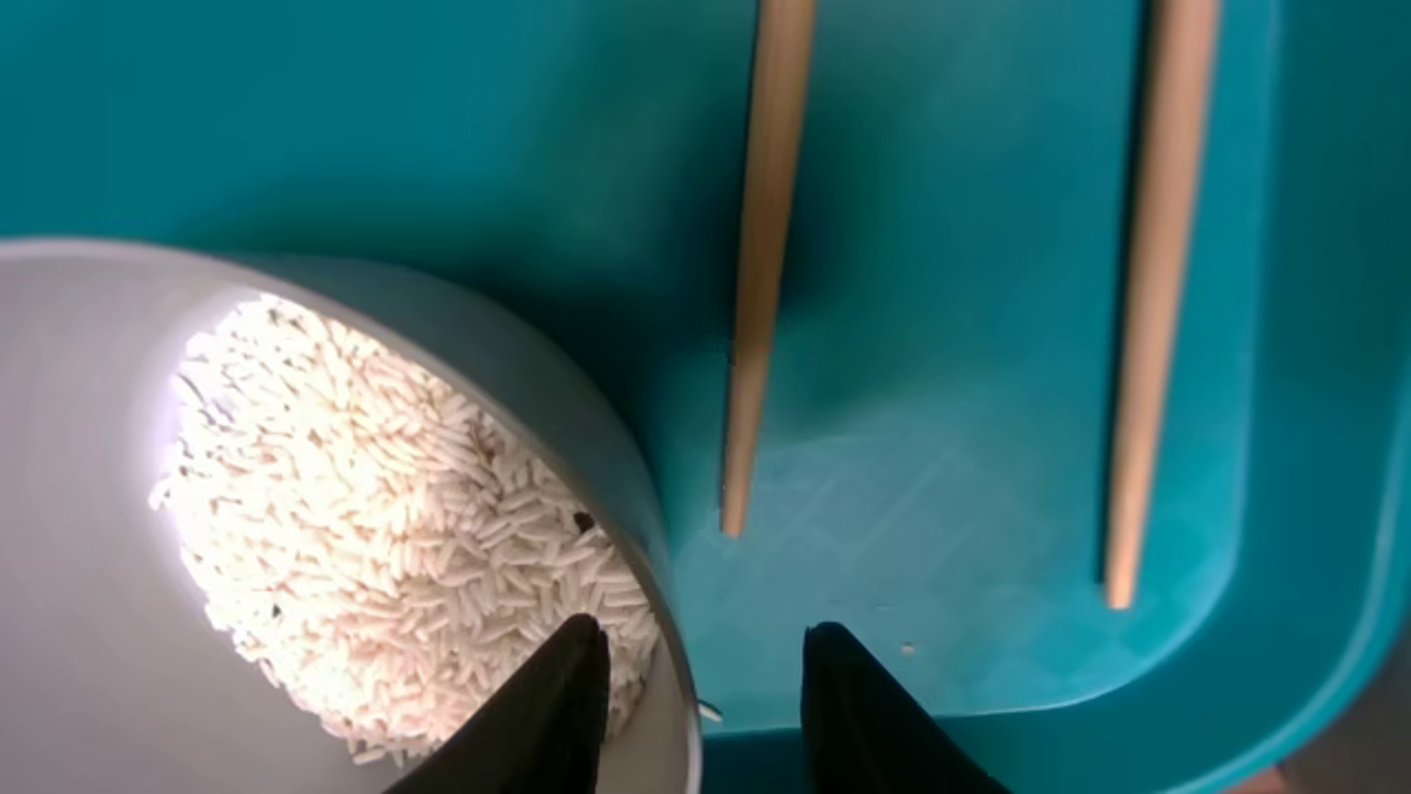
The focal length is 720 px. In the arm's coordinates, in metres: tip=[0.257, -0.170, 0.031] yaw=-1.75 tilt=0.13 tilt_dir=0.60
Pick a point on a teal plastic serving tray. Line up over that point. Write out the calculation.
Teal plastic serving tray: at (492, 144)
Going straight down, the gripper lands at: (719, 528)
Error right in the picture ~ -0.035 m
Error up in the picture ~ 0.063 m
Picture right, in the arm's axes = (cos(yaw), sin(yaw)) = (cos(-1.75), sin(-1.75)) = (-0.178, -0.984)
Picture up, in the arm's axes = (-sin(yaw), cos(yaw)) = (0.984, -0.178)
Move = error right * picture right + error up * picture up = -0.035 * (-0.178, -0.984) + 0.063 * (0.984, -0.178) = (0.068, 0.023) m
Goal = tip + move = (0.257, -0.170) + (0.068, 0.023) = (0.325, -0.147) m
Length of the move = sqrt(0.068**2 + 0.023**2) = 0.072 m
Lined up before the move (within 0.02 m)? 0.072 >= 0.02, so no
